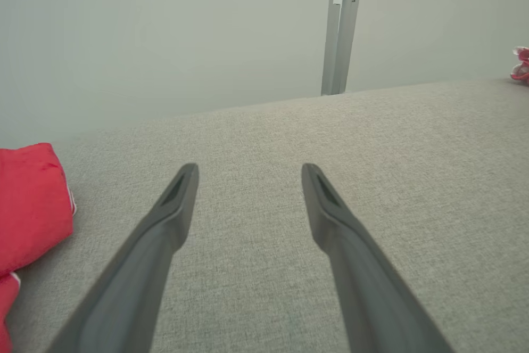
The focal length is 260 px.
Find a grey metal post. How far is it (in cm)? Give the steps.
Pixel: (339, 32)
Edges: (326, 33), (353, 35)
Size in pixels = √((353 - 326)² + (35 - 33)²) = 27 px
Real size ≈ 7.0 cm
Depth = focal length × real size / size in pixels = 260 × 7.0 / 27 = 67.4 cm
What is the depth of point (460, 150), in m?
0.248
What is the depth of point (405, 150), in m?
0.255
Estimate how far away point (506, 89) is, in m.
0.373
